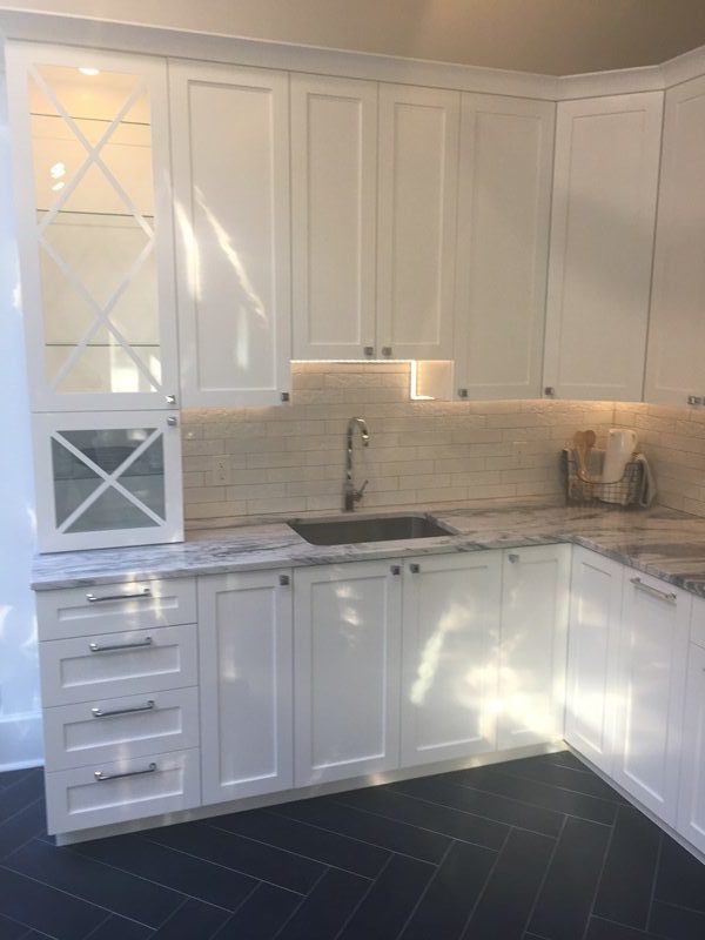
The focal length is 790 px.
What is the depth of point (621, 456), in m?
3.34
